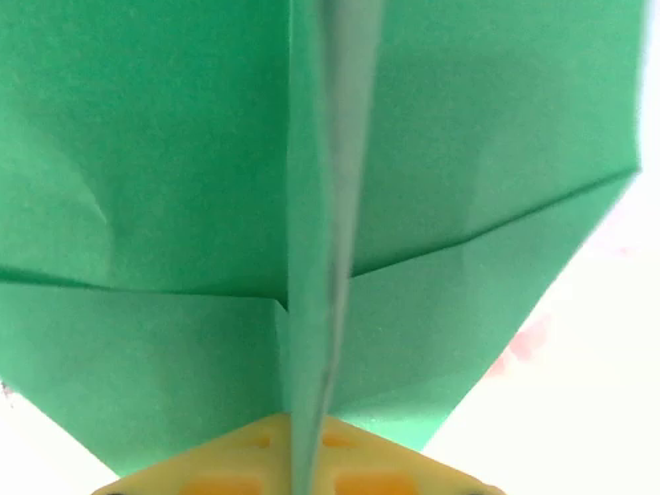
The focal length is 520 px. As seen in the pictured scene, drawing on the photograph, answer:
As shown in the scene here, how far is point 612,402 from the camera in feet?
0.355

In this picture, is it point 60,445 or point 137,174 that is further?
point 60,445

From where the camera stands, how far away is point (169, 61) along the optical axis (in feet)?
0.240

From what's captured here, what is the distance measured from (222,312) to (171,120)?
3.4cm

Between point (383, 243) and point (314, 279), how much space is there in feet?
0.043

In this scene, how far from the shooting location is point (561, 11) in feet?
0.252

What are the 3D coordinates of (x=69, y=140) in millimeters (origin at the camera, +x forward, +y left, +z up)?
(75, 39, 16)

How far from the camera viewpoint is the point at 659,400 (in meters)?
0.108

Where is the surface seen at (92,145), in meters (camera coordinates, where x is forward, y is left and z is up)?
(0.076, 0.036, 0.015)

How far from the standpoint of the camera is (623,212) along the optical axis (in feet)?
0.286

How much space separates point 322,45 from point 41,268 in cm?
5.8

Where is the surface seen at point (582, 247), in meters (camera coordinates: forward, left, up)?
(0.090, -0.042, 0.000)

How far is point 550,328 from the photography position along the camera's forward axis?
0.098m

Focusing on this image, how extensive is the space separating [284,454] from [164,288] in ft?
0.113

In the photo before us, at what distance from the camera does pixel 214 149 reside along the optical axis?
79 millimetres

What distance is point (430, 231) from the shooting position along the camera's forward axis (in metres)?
0.089

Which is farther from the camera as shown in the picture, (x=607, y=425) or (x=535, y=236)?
(x=607, y=425)

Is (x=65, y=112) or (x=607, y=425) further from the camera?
(x=607, y=425)

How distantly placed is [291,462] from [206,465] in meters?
0.012

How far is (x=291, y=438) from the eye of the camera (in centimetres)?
8.0

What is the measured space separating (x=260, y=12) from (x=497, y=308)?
6.4cm
